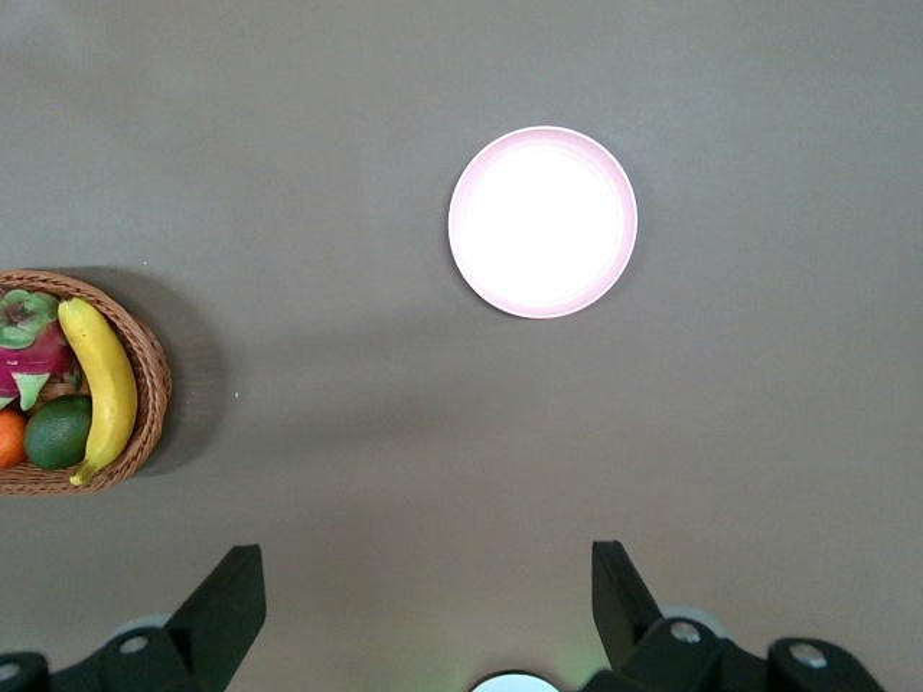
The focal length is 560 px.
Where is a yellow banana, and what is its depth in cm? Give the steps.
Pixel: (91, 338)
Opposite edges: (94, 307), (105, 464)
Size in the image = sqrt((105 - 94)^2 + (464 - 307)^2) = 157 px
Actual size: about 16.6 cm
Distance from the camera = focal length * actual size / size in the image = 560 * 16.6 / 157 = 59.2 cm
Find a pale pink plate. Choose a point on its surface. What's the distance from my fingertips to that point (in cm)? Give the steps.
Where the fingertips would meet: pixel (428, 551), depth: about 16.4 cm
Pale pink plate: pixel (542, 209), depth: about 58.7 cm
Ahead = object depth - fingertip depth = 58.7 - 16.4 = 42.3 cm
Right of the fingertips: about 9.3 cm
Down from the fingertips: about -20.5 cm
Distance = sqrt(ahead^2 + right^2 + down^2) = sqrt(42.3^2 + 9.3^2 + (-20.5)^2) = 47.9 cm
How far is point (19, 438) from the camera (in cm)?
59.2
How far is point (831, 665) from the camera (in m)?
0.09
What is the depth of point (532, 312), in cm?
60.3
